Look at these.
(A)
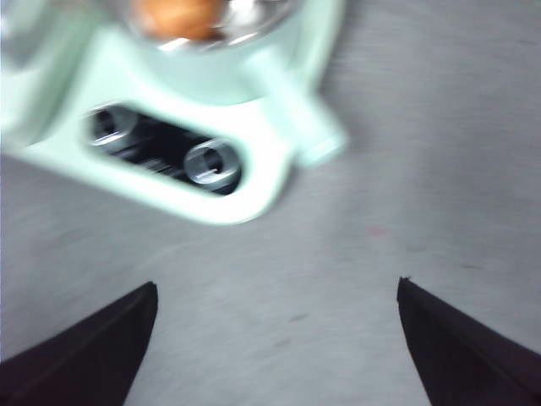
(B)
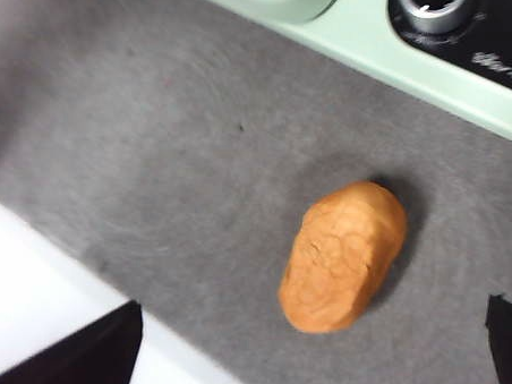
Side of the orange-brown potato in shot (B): right.
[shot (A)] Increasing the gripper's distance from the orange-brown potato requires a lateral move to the right.
